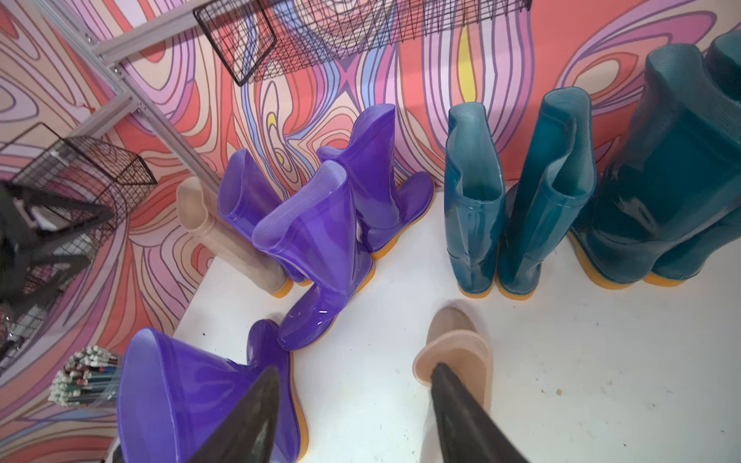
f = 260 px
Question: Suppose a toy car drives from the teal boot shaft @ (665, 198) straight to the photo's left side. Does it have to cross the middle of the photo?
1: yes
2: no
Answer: 1

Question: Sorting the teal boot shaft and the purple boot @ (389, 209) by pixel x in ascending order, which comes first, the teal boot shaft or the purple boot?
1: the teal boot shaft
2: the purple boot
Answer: 2

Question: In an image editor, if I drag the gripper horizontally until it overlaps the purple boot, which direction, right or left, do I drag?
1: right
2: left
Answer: 1

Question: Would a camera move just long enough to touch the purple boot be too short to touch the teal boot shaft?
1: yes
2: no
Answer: 2

